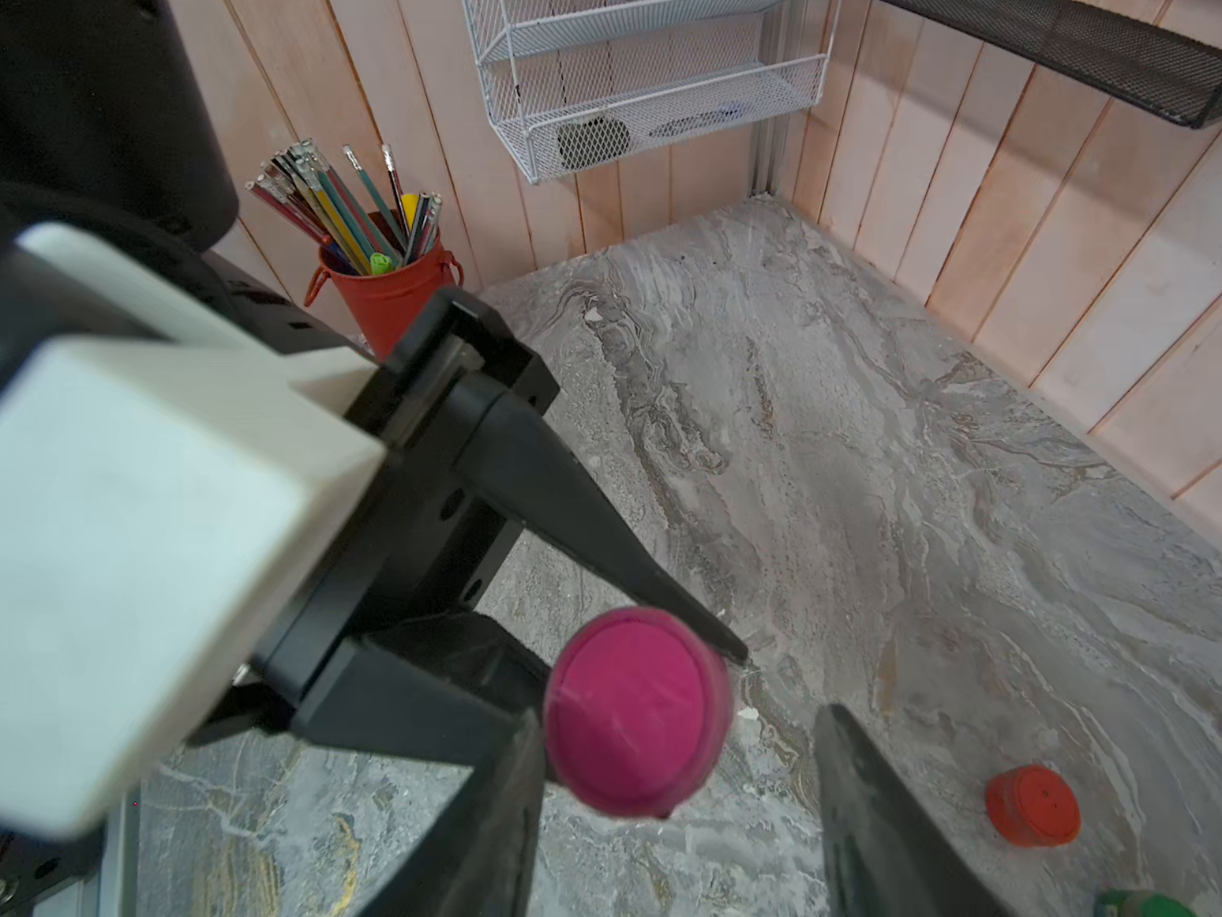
Which way do you tap the pink lid at x=612, y=753, right or left in this view, to open the gap between it and the red cap at x=1028, y=796?
Options: left | right
=> left
Would the left-right distance between the pink lid at x=612, y=753 and the red cap at x=1028, y=796 start shrinking if the pink lid at x=612, y=753 rolled toward the right of the picture?
Options: yes | no
=> yes
Assuming they are the same real size, which would fill more of this camera's frame, the red cap at x=1028, y=796 or the pink lid at x=612, y=753?
Options: the pink lid | the red cap
=> the pink lid
If the true camera distance of the pink lid at x=612, y=753 were mistakenly recorded as the distance of the red cap at x=1028, y=796, would the recorded value for the red cap at x=1028, y=796 be too high or too low?
Options: too low | too high
=> too low
